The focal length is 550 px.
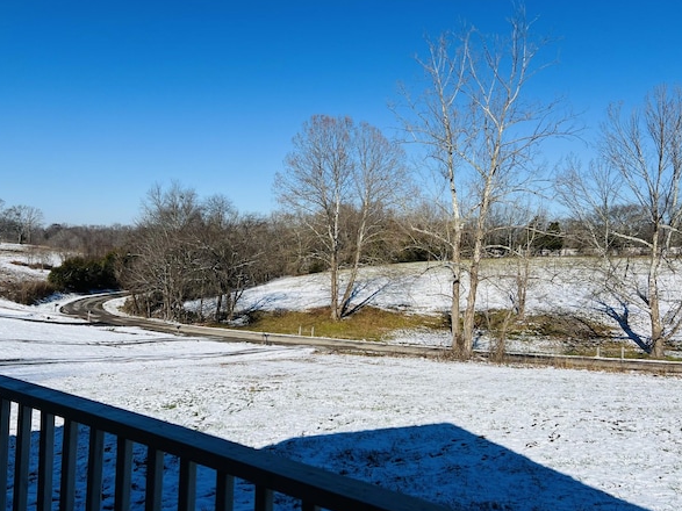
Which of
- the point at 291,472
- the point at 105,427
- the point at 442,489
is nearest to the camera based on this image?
the point at 291,472

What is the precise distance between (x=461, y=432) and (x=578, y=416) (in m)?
2.64

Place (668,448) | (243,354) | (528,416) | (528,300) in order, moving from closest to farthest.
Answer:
(668,448), (528,416), (243,354), (528,300)

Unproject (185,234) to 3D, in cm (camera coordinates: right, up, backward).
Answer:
(-1137, 157, -3973)

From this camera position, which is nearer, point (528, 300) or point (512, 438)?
point (512, 438)

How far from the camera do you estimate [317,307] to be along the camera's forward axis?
126 feet

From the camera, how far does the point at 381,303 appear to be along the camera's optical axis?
127 ft

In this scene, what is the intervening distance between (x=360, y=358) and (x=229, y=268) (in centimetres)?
2016

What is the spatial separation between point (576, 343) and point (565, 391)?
19076mm

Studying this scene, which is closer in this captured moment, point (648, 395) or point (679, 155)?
point (648, 395)

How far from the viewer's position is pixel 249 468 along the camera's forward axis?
1340 mm

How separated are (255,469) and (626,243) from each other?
28.4 metres

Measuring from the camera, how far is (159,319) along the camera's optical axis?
127ft

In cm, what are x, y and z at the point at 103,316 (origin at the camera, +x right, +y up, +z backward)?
(-1653, -425, -3778)

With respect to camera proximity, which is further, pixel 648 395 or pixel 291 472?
pixel 648 395

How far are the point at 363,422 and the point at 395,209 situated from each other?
72.3ft

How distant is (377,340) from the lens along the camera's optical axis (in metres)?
31.2

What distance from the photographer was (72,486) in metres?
1.88

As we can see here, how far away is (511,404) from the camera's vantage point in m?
10.7

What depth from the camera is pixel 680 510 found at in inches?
221

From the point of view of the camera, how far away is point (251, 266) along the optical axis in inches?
1541

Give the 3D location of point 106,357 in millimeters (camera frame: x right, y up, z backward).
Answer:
(-8210, -3555, -18934)

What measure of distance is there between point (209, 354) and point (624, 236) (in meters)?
18.1
